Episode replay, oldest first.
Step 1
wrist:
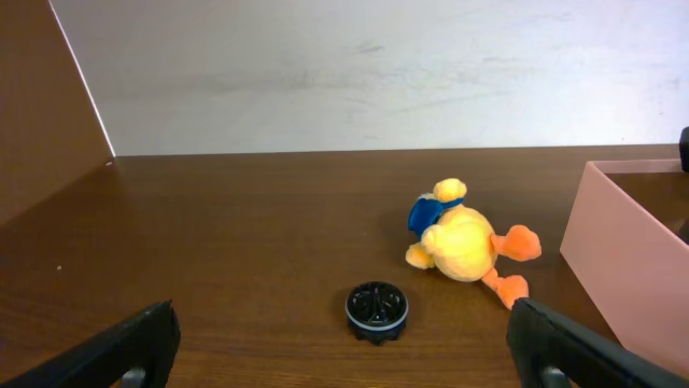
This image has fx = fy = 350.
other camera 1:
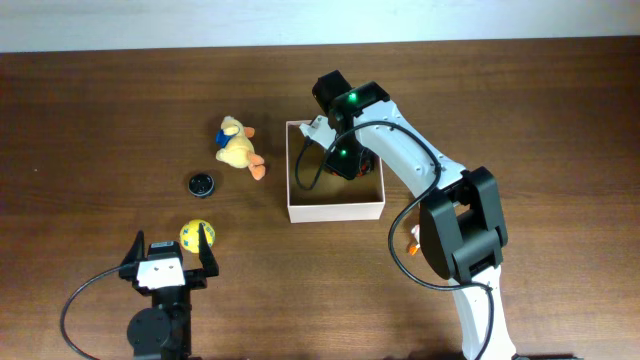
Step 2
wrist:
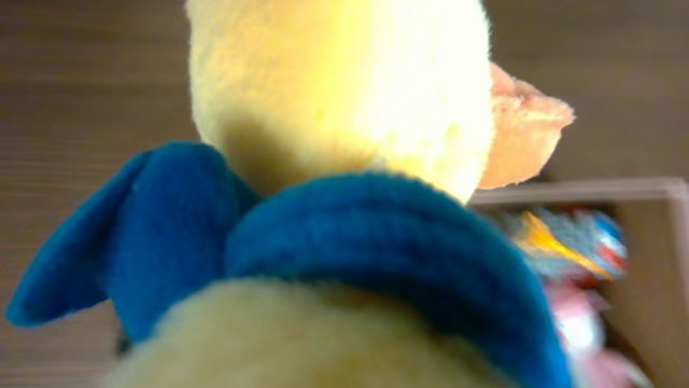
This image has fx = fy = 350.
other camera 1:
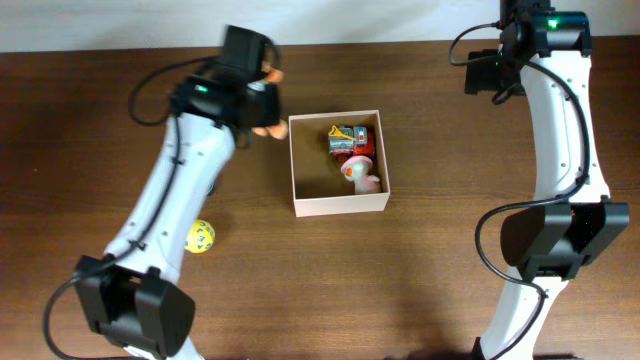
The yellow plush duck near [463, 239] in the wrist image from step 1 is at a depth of 30.6 cm.
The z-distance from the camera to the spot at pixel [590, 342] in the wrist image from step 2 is 26.6 cm.
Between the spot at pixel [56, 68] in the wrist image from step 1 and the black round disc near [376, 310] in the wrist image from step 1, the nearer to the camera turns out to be the black round disc near [376, 310] in the wrist image from step 1.
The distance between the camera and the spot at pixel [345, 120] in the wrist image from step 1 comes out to 60.3 cm.
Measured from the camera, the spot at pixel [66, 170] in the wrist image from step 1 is 58.4 cm away.
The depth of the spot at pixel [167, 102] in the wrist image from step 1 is 61.9 cm.
